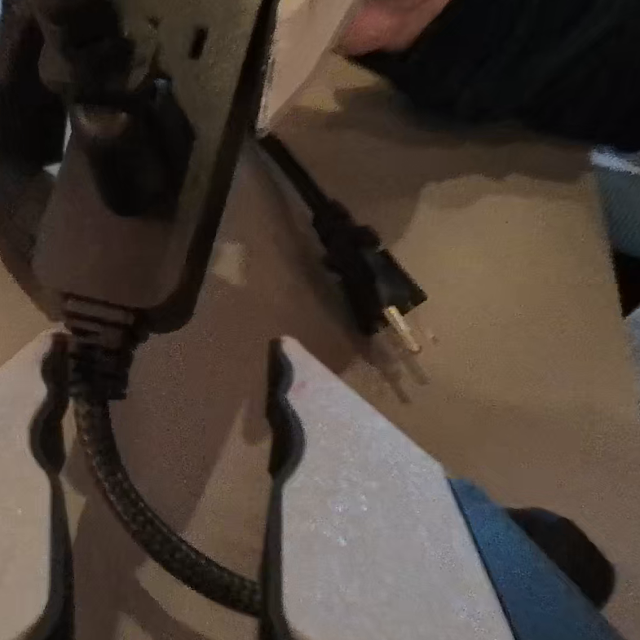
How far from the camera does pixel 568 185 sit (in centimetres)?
40.2

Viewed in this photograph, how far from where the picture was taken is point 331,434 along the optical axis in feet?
0.338

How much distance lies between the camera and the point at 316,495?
9.0 cm

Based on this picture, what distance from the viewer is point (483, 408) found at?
27.0 cm

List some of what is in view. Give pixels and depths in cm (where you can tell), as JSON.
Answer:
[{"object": "strip", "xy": [184, 86]}, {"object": "loose plug", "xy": [370, 278], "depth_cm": 25.8}]
